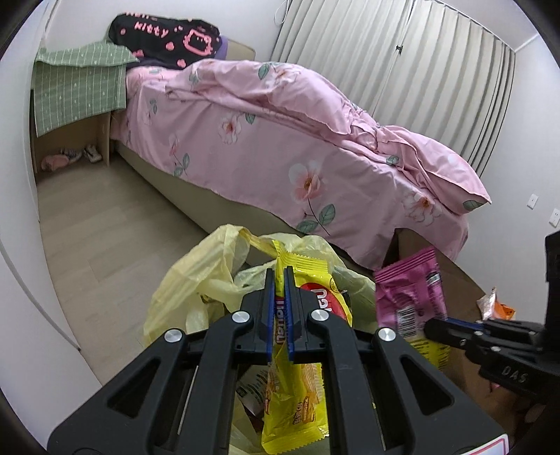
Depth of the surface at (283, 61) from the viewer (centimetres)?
Maybe 207.1 centimetres.
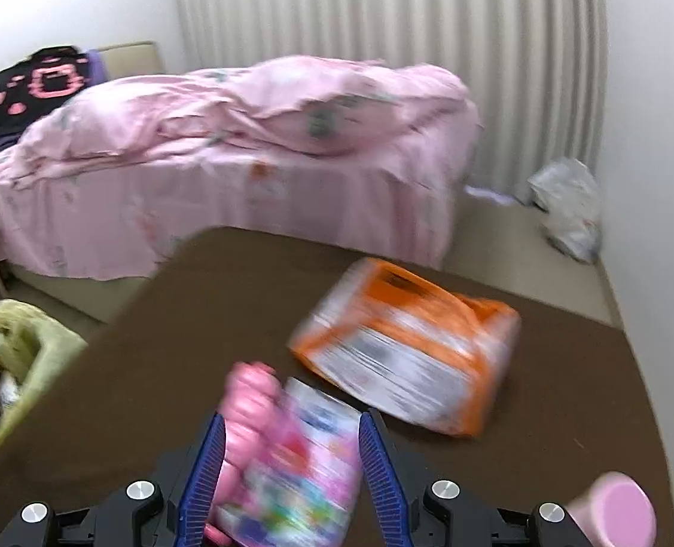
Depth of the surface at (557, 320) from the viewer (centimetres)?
Maybe 35.5 centimetres.
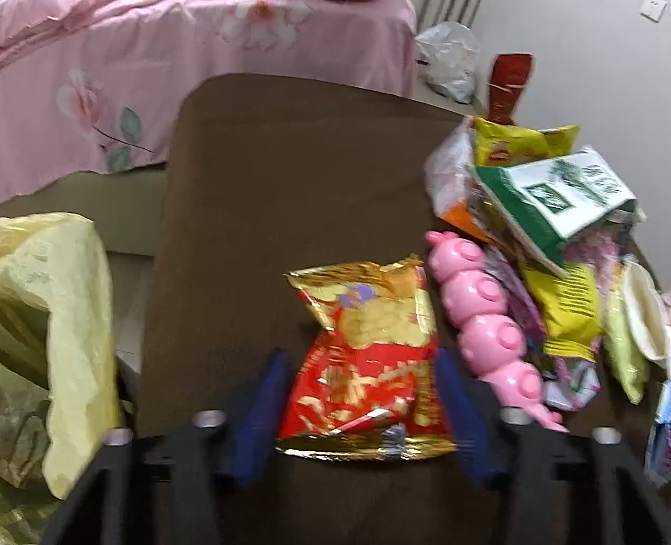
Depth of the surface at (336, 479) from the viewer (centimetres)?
Maybe 10.8 centimetres.
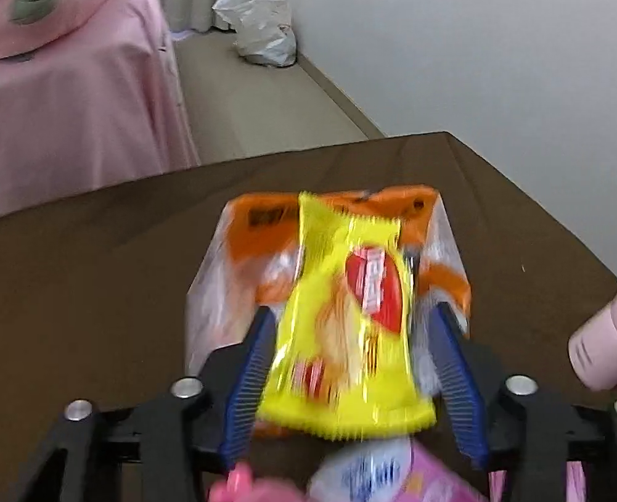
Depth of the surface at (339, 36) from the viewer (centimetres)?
Maybe 128.1 centimetres.
